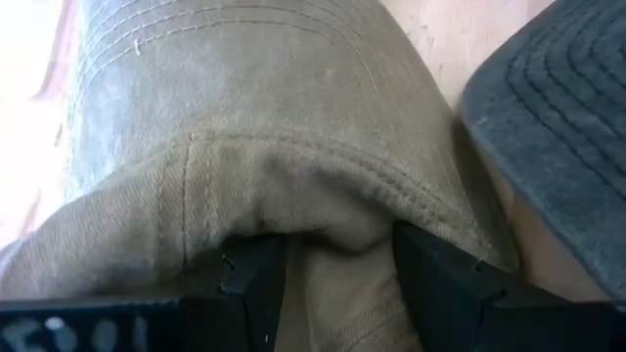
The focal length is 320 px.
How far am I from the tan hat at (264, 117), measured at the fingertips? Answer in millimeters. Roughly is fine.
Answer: ~48 millimetres
